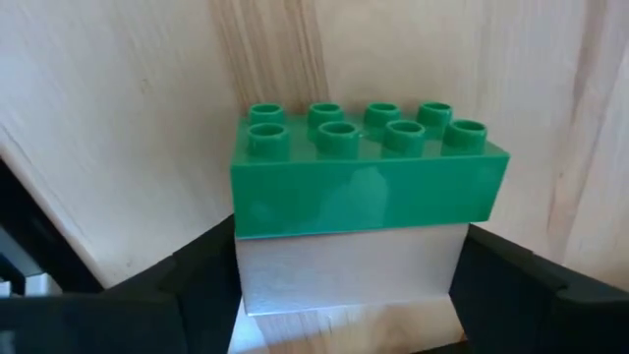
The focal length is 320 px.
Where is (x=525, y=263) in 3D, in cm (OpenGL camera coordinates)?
(4.7, -1.9, -7.0)

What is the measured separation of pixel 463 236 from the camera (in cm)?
8.5

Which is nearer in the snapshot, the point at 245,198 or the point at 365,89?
the point at 245,198

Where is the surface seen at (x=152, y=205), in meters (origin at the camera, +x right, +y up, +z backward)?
(-0.051, -0.009, -0.101)

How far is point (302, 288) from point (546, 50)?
0.101 metres

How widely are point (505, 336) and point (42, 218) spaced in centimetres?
13.3

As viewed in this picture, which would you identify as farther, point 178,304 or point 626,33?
point 626,33

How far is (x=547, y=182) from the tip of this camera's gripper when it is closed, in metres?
0.084

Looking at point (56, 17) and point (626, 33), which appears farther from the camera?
point (626, 33)

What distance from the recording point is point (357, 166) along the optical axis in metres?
0.070

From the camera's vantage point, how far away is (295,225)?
0.250 feet

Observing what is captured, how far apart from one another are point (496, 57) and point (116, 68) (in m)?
0.106

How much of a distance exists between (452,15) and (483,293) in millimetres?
74

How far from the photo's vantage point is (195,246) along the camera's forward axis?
8.0cm

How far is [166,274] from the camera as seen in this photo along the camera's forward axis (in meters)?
0.065

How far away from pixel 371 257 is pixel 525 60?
0.249ft

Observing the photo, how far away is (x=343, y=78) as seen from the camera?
9.0 centimetres

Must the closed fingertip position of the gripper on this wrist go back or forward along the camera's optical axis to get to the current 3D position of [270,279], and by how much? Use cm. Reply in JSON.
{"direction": "back", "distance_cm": 2.4}

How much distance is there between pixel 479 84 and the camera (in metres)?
0.098

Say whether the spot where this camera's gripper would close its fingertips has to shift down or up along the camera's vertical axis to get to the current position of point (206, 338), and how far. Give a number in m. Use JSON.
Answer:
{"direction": "down", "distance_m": 0.020}

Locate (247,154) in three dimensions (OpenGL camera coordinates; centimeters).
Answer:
(-1.5, 0.5, -7.1)

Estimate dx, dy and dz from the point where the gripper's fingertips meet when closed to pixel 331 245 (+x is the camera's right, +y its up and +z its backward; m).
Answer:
(-0.006, 0.001, 0.027)

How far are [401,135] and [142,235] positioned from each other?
3.52 inches

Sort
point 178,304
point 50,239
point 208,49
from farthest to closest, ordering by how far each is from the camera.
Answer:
point 50,239, point 208,49, point 178,304

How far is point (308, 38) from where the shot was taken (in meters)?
0.083

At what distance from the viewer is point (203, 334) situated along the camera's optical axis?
7.3cm

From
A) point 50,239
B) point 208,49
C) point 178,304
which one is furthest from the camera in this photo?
point 50,239
